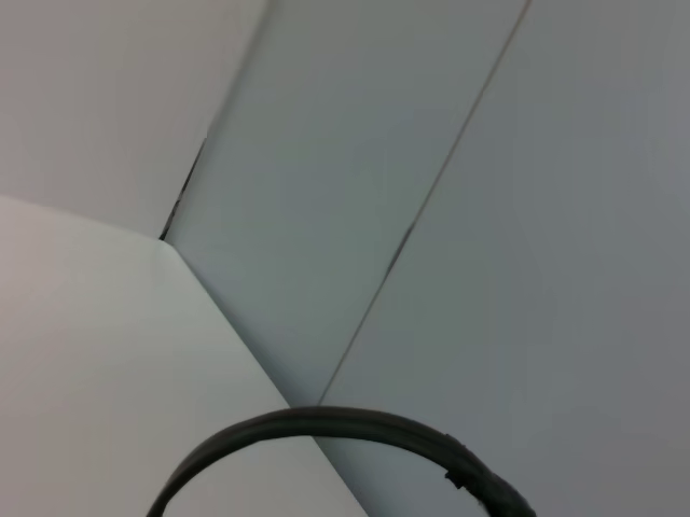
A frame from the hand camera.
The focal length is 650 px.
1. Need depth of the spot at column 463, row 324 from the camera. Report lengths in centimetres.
approx. 49.9 cm
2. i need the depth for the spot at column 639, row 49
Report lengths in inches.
approx. 17.3 in
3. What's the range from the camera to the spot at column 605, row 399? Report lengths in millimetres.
approx. 405 mm
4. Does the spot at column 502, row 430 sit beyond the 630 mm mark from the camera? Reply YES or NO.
NO
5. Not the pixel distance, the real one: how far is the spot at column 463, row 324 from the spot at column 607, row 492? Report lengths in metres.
approx. 0.155 m
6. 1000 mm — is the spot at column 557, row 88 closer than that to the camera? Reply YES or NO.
YES
